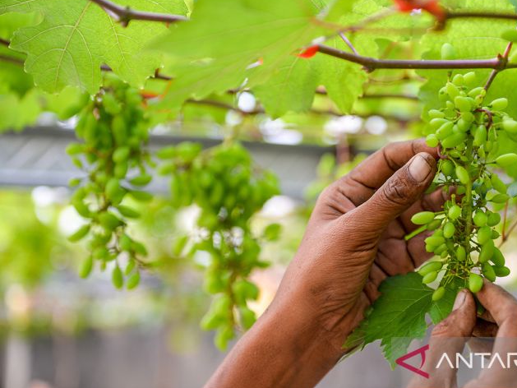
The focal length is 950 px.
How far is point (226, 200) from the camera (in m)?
0.91
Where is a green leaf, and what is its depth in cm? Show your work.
Pixel: (396, 315)
Opposite edges: (363, 344), (422, 278)
Span in pixels = sqrt((422 - 363)**2 + (344 - 278)**2) = 89 px
True span ~ 6.0 cm
Distance = focal length * true span / span in pixels = 950 * 6.0 / 89 = 64.0 cm
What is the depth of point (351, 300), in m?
0.70
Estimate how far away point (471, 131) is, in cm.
58.8
